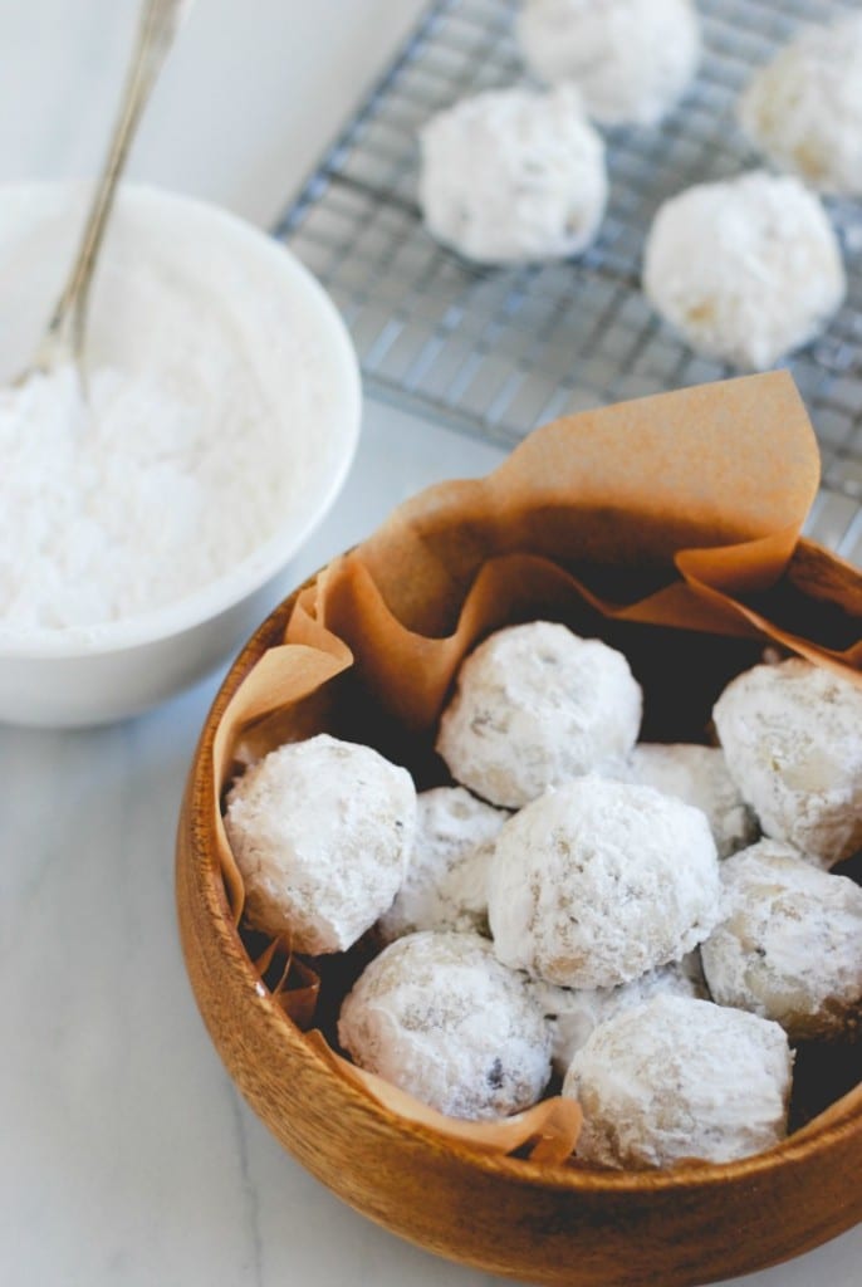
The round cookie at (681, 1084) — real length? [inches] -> 1.3in
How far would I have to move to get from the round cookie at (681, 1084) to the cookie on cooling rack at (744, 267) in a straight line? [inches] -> 7.9in
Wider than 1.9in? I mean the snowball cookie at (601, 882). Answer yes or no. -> No
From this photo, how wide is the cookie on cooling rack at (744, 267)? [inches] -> 1.6in
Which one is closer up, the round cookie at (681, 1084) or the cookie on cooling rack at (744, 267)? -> The round cookie
